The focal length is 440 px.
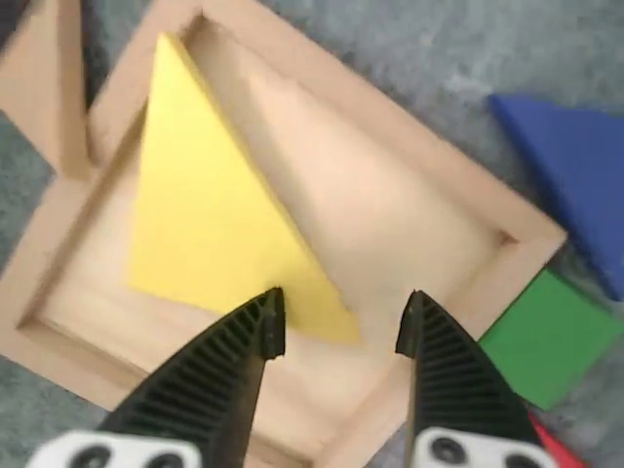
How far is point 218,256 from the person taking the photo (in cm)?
13.2

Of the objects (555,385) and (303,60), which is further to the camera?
(555,385)

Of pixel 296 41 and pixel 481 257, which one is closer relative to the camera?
pixel 296 41

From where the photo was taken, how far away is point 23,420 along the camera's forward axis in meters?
0.152

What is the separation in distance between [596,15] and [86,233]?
164 mm

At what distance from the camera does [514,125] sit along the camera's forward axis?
0.123m

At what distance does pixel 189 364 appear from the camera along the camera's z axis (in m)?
0.095

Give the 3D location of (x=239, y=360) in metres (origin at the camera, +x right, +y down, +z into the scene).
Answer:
(-0.015, 0.029, 0.099)

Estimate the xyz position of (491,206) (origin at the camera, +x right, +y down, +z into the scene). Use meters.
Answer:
(0.053, -0.006, 0.127)

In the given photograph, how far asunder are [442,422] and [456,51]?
10.3cm

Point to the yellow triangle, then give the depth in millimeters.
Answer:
[214, 234], 130 millimeters

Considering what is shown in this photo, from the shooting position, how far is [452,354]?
0.326ft

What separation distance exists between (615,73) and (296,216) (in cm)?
10.5

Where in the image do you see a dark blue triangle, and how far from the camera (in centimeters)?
(576,156), 12.3 centimeters

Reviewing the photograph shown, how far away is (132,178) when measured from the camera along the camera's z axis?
0.132 meters

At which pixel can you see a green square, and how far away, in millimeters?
[546,336], 138 millimeters

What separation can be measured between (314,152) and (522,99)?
5.8 cm

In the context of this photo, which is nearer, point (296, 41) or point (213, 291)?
point (296, 41)

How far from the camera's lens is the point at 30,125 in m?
0.120

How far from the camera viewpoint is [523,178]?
137 mm
